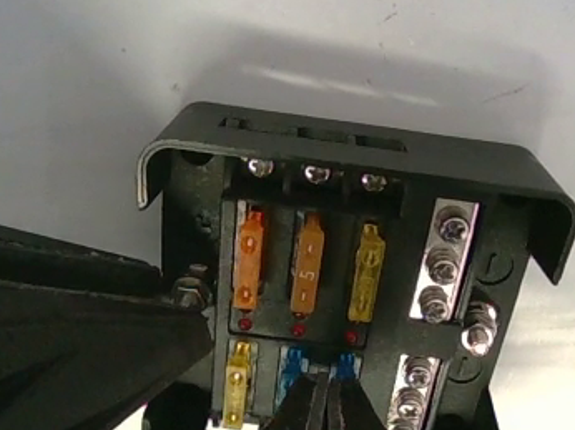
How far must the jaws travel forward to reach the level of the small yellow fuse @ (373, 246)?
About 1.7cm.
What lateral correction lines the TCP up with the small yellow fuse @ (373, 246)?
1.3cm right.
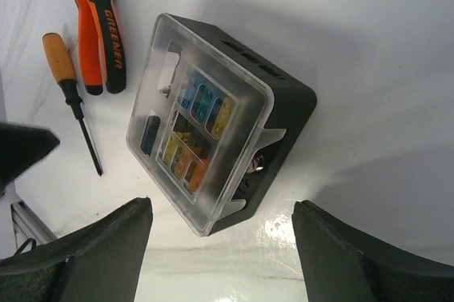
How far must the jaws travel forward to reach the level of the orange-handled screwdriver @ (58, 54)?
About 21.8cm.
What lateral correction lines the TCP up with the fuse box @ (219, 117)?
0.2cm right.
